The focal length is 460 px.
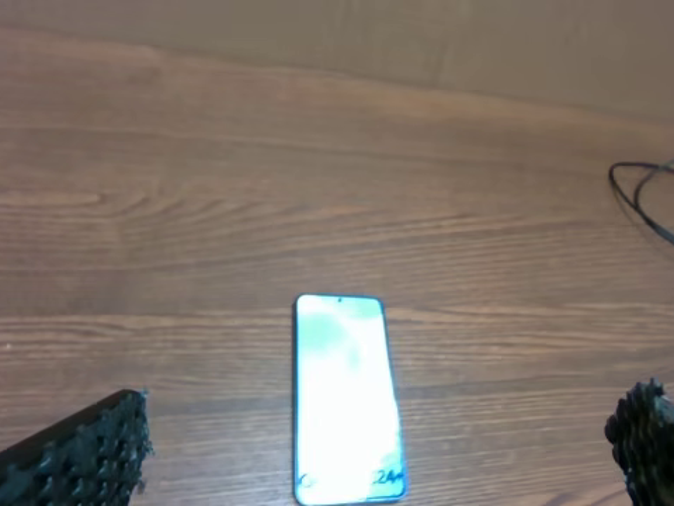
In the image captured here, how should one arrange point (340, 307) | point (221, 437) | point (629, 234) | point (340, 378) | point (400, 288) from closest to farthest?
point (221, 437)
point (340, 378)
point (340, 307)
point (400, 288)
point (629, 234)

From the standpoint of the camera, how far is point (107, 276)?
368 mm

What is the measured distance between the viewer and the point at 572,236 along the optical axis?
0.514 meters

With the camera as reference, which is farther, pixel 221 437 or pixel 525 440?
pixel 525 440

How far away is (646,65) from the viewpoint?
68.0 centimetres

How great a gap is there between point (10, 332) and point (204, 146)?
0.787ft

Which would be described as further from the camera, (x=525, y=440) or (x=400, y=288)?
(x=400, y=288)

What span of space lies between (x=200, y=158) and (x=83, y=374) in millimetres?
235

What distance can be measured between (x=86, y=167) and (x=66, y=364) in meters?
0.194

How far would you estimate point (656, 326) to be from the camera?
1.492 ft

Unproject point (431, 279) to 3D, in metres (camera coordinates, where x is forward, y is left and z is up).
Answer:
(0.432, -0.091, -0.025)

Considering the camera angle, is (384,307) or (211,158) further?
(211,158)

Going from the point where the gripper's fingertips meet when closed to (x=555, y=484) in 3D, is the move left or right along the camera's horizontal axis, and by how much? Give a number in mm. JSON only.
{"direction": "right", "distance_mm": 161}

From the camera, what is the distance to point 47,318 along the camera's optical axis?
339mm

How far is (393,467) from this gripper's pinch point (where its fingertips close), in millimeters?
249

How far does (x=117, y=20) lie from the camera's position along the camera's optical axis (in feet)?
1.792

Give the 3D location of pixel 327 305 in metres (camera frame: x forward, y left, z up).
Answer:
(0.383, 0.007, -0.044)

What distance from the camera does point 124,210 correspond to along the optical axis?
410 millimetres

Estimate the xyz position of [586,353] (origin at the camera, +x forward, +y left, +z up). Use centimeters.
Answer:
(41.4, -23.6, -9.5)

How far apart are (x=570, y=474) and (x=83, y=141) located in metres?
0.518

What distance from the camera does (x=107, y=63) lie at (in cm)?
52.8

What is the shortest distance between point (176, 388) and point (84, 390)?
2.24 inches

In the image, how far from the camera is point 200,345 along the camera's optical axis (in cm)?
34.8

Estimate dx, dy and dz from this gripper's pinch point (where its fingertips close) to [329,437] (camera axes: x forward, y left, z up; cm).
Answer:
(22.3, 1.0, -9.5)

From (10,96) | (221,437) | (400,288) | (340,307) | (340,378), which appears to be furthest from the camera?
(10,96)

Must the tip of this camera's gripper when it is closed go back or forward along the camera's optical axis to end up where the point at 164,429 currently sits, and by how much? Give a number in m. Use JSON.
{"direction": "forward", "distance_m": 0.212}

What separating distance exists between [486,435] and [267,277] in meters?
0.219
